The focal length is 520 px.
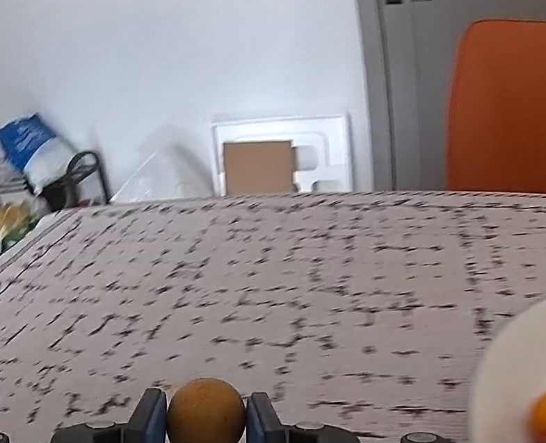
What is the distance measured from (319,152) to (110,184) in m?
0.825

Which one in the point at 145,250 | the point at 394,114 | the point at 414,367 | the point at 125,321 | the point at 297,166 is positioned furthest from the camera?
the point at 297,166

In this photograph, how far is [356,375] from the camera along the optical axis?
0.265m

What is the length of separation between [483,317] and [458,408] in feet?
0.258

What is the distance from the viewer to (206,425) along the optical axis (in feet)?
0.378

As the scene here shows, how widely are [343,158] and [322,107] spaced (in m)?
0.183

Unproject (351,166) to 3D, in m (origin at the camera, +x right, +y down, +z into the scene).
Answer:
(0.264, -0.187, 1.731)

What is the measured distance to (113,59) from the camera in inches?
69.31

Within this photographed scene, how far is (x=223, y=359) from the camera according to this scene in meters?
0.286

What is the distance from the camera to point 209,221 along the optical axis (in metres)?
0.480

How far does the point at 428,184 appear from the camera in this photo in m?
1.695

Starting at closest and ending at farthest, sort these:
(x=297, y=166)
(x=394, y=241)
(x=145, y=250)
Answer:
1. (x=394, y=241)
2. (x=145, y=250)
3. (x=297, y=166)

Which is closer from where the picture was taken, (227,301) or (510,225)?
(227,301)

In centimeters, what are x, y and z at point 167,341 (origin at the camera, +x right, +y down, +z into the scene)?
(-6.4, 7.4, 30.8)

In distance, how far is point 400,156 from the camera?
1.678 m

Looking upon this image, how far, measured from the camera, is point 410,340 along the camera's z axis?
0.933 feet

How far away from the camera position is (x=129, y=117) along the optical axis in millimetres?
1844

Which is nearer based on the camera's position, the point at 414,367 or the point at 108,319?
the point at 414,367

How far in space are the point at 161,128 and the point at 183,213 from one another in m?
1.401

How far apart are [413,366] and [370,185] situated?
150.9cm

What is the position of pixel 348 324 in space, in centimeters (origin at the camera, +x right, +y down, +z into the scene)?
(4.5, 6.1, 30.4)

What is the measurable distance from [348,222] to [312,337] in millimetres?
165
